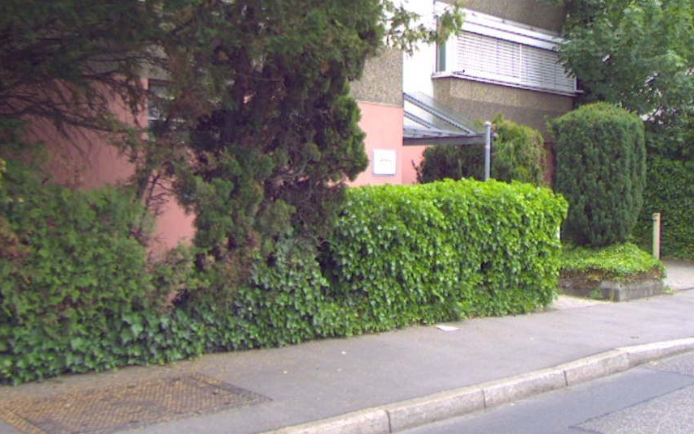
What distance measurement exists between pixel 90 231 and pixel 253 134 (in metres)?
2.00

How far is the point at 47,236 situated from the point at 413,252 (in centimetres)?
436

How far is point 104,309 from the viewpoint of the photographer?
6.03m

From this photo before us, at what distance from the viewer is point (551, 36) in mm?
19842

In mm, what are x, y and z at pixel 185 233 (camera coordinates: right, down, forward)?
(-1325, 131, 6461)

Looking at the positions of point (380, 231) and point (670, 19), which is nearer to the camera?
point (380, 231)

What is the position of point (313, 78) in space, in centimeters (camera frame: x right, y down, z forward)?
(-30, -113, 678)

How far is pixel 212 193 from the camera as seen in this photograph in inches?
261

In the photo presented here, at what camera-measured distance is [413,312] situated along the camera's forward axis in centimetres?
875

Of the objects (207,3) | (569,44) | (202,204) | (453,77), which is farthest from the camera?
(569,44)

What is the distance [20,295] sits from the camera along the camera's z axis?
553 centimetres

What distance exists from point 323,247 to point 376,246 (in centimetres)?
57

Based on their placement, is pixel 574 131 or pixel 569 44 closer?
pixel 574 131

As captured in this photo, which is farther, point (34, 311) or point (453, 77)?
point (453, 77)

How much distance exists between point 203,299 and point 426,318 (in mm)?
2948

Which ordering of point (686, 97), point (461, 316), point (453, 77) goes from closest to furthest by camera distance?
1. point (461, 316)
2. point (453, 77)
3. point (686, 97)

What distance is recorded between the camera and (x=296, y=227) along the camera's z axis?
313 inches

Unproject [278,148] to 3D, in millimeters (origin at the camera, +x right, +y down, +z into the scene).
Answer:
(-631, -596, 7229)

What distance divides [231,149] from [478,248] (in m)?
3.87

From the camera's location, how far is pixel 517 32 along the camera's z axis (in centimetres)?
1866

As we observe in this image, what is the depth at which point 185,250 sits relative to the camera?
6514 millimetres

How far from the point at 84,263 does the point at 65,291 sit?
239 millimetres

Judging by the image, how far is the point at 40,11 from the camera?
13.8 feet
